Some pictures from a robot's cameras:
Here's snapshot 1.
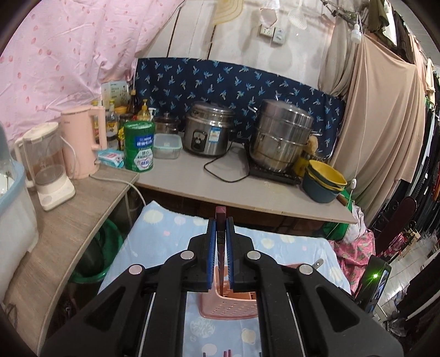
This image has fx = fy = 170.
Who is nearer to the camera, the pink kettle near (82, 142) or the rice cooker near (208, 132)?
The pink kettle, by the look of it.
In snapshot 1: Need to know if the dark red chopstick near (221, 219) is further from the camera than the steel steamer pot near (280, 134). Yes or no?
No.
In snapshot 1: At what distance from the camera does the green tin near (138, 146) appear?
22.1 inches, roughly.
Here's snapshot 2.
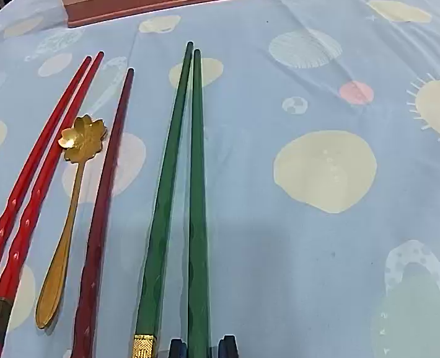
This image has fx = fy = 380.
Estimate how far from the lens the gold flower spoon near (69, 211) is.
About 6.7 inches from the camera.
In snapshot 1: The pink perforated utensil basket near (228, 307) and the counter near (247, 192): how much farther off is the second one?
About 17.9 inches.
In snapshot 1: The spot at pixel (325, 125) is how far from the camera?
Its depth is about 35.8 inches.
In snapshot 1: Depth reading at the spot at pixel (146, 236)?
About 15.8 inches.
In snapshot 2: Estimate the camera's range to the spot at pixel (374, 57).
It's about 8.6 inches away.
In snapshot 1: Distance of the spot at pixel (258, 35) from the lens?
31.7 inches.
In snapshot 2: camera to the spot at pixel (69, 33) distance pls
Looks like 12.6 inches.
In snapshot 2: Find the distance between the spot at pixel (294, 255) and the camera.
Looks like 5.4 inches.
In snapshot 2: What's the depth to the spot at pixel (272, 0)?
The camera is 11.6 inches from the spot at pixel (272, 0).
